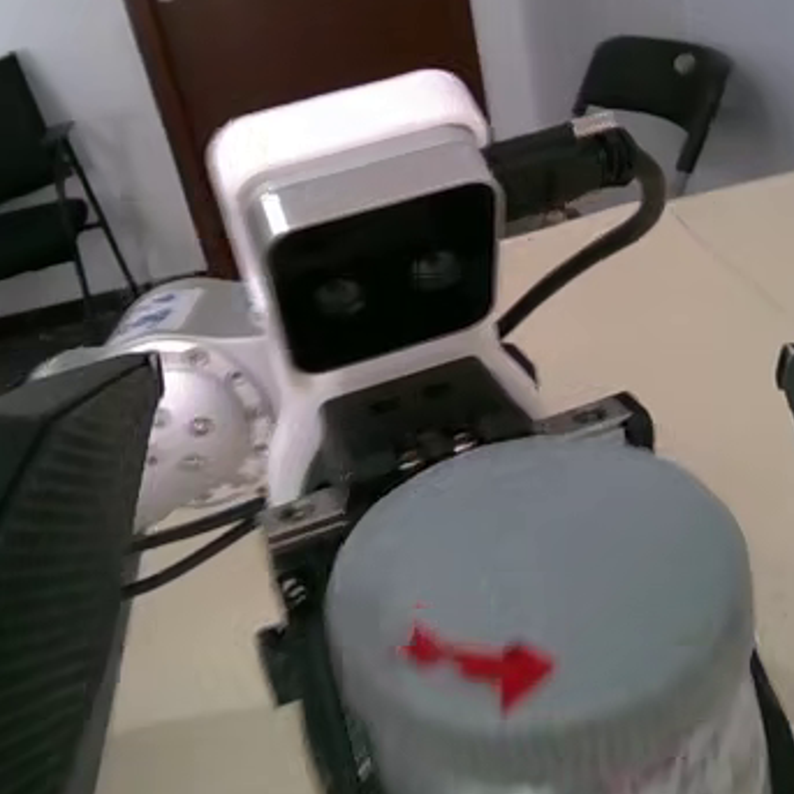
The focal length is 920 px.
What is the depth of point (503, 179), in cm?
17.2
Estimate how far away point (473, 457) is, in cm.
12.5
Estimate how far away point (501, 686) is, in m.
0.087
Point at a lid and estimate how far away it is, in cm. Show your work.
Pixel: (542, 616)
Edge pixels: (330, 632), (749, 582)
Size in the image = sqrt((749 - 330)^2 + (632 - 582)^2) = 422 px
True size: about 4.5 cm
Depth = focal length * true size / size in the image = 920 * 4.5 / 422 = 9.8 cm
